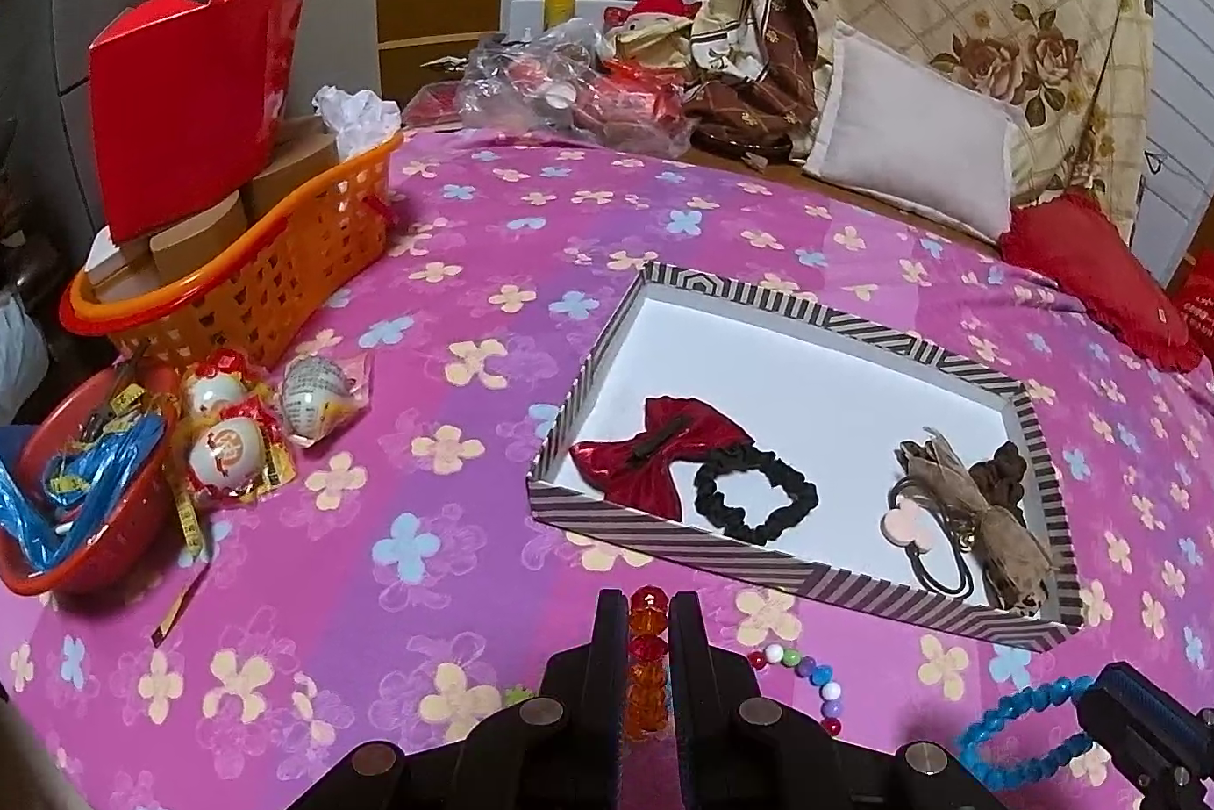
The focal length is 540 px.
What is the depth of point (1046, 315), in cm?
54.4
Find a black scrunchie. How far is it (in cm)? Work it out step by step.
Location: (736, 459)
Opposite edges: (705, 462), (794, 526)
Size in pixels = sqrt((794 - 705)^2 + (526 - 462)^2) = 110 px
True size: about 6.2 cm
Distance from the camera = focal length * true size / size in pixels = 540 * 6.2 / 110 = 30.4 cm
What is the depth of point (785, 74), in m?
0.722
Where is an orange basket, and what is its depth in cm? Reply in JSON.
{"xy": [248, 301], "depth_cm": 28.6}
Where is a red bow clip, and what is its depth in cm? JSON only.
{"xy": [629, 471], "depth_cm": 29.1}
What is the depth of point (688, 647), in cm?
9.7
